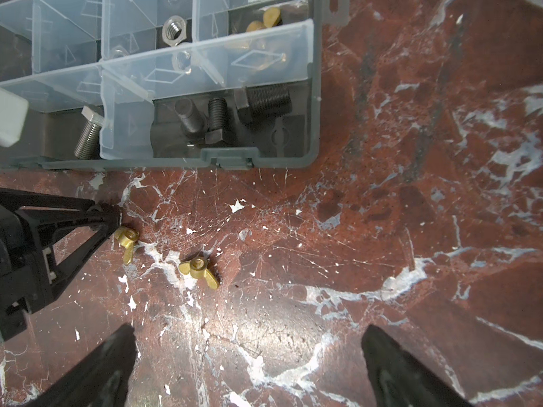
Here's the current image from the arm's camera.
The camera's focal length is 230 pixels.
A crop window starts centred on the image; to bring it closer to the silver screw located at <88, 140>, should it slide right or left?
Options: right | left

left

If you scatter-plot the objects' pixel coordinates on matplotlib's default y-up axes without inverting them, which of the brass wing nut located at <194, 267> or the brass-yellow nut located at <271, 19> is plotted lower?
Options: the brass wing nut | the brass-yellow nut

the brass-yellow nut

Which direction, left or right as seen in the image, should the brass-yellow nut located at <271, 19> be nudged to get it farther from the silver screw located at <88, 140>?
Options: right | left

right

